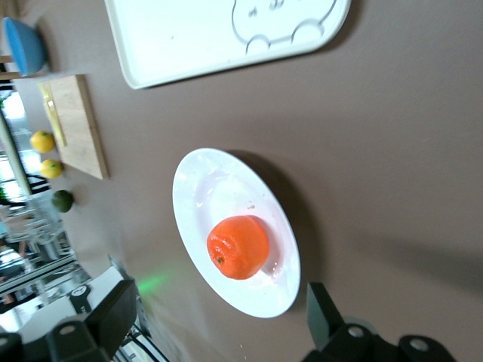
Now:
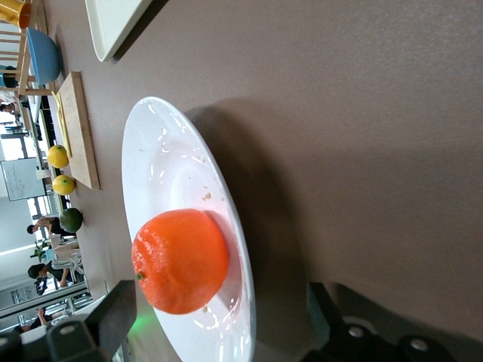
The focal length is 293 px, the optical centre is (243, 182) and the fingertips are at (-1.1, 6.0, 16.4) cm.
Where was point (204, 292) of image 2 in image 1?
[257, 266]
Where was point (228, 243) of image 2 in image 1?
[268, 236]
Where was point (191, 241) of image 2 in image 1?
[251, 238]
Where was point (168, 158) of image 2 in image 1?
[214, 180]
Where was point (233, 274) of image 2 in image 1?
[272, 254]
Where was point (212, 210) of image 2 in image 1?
[255, 215]
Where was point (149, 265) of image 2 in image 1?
[229, 253]
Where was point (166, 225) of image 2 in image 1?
[236, 229]
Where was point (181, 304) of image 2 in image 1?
[245, 274]
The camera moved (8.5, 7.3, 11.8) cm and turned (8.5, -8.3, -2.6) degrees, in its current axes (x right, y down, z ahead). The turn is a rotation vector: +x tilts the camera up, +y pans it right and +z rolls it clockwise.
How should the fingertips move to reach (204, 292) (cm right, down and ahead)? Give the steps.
In image 1: (257, 266)
Lens distortion: small
With the camera's turn undone = (257, 266) rotated by (-8.5, 8.3, 2.6) degrees = (297, 319)
Parallax in x = 297 − 204 = 93 px
Pixels from centre = 297 − 243 = 54 px
Depth = (focal length × move right − pixels from centre × move ahead) / parallax = (293 × 8.5 − 54 × 11.8) / 93 = (2490.5 − 637.2) / 93 = 1853.3 / 93 = 19.9 cm
Right of the camera = (x − centre x) × depth / focal length = (204 − 243) × 19.9 / 293 = -2.6 cm
Down from the camera = (y − centre y) × depth / focal length = (292 − 182) × 19.9 / 293 = 7.5 cm
Offset = (right, down, depth) − fingertips = (-2.6, 7.5, 19.9) − (-1.1, 6.0, 16.4) = (-1.5, 1.5, 3.5) cm
Would the fingertips close on that exact spot? no
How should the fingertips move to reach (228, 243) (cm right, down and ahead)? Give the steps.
In image 1: (268, 236)
Lens distortion: small
With the camera's turn undone = (268, 236) rotated by (-8.5, 8.3, 2.6) degrees = (310, 287)
Parallax in x = 310 − 228 = 82 px
Pixels from centre = 310 − 243 = 67 px
Depth = (focal length × move right − pixels from centre × move ahead) / parallax = (293 × 8.5 − 67 × 11.8) / 82 = (2490.5 − 790.6) / 82 = 1699.9 / 82 = 20.7 cm
Right of the camera = (x − centre x) × depth / focal length = (228 − 243) × 20.7 / 293 = -1.1 cm
Down from the camera = (y − centre y) × depth / focal length = (243 − 182) × 20.7 / 293 = 4.3 cm
Offset = (right, down, depth) − fingertips = (-1.1, 4.3, 20.7) − (-1.1, 6.0, 16.4) = (0.0, -1.7, 4.3) cm
Would the fingertips close on that exact spot? no
